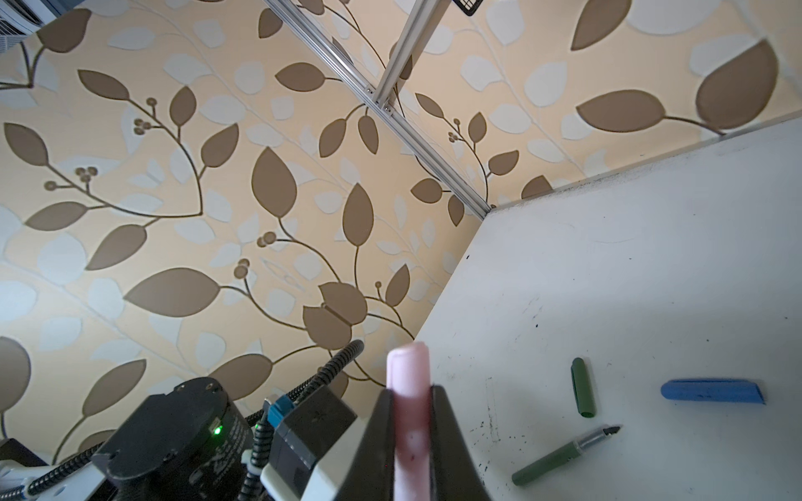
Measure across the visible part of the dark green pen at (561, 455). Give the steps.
Actual span ≈ 12.0 cm
Edge pixels: (513, 482), (617, 426)
Apparent span = √((617 − 513)² + (482 − 426)²) = 118 px
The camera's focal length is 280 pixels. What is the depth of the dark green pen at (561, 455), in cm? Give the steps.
Distance from the camera = focal length × actual span / apparent span = 280 × 12.0 / 118 = 28.5 cm
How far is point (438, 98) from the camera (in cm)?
64.0
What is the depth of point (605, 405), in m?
0.28
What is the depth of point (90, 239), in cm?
53.3
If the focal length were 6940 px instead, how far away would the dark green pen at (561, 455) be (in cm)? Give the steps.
Distance from the camera = focal length × actual span / apparent span = 6940 × 12.0 / 118 = 705.8 cm
